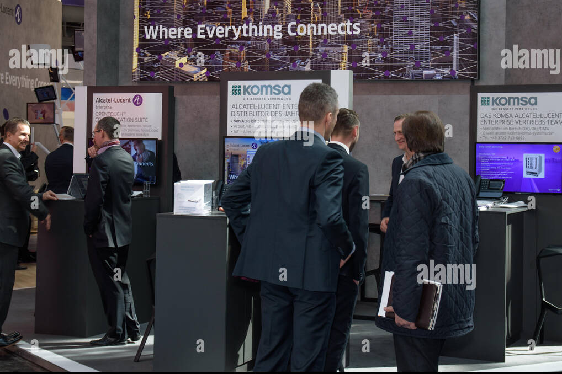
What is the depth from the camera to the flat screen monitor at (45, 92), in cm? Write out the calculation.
Edges: (35, 95), (55, 92)
True span across the line of sight ≈ 27.1 cm
Span in the image = √((55 − 35)² + (95 − 92)²) = 20 px
Focal length ≈ 710 px
Distance from the camera = focal length × true span / span in the image = 710 × 27.1 / 20 = 962.0 cm
